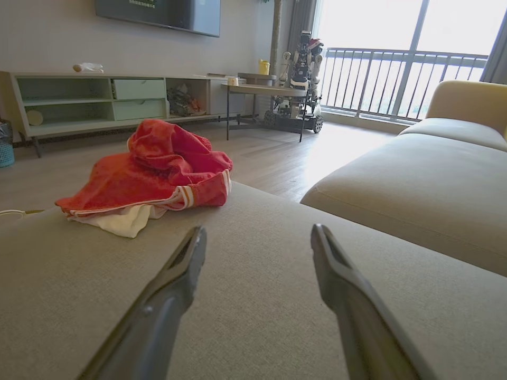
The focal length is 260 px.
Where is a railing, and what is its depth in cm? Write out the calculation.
Position in the image: (365, 73)
Edge pixels: (401, 118), (405, 50)
Span in pixels = √((405 - 401)² + (118 - 50)²) = 68 px
Actual span ≈ 78.3 cm
Depth = focal length × actual span / span in pixels = 260 × 78.3 / 68 = 299.4 cm
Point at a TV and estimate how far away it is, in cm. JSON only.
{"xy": [184, 15], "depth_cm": 231.8}
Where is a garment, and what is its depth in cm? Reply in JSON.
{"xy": [170, 176], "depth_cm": 39.2}
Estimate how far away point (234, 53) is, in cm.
296.2
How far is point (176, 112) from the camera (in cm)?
245.3
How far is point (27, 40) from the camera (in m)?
1.631
